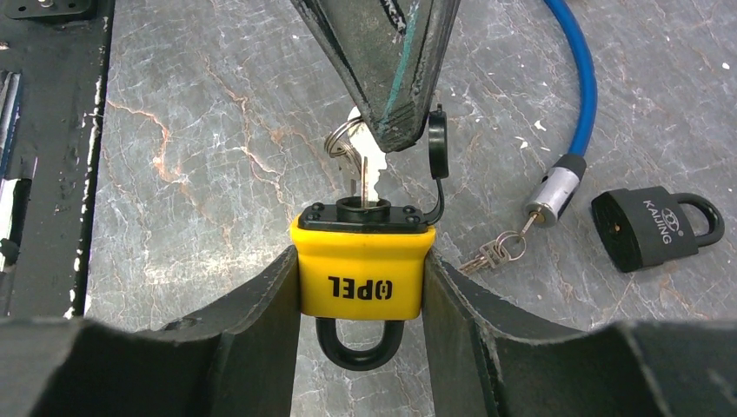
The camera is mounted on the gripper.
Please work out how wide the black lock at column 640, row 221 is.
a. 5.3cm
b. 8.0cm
a. 5.3cm

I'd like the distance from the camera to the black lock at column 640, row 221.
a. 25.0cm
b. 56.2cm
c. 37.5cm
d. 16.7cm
a. 25.0cm

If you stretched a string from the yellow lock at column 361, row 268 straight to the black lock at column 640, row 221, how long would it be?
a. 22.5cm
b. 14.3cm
a. 22.5cm

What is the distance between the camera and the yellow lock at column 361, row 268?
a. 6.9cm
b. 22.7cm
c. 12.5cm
c. 12.5cm

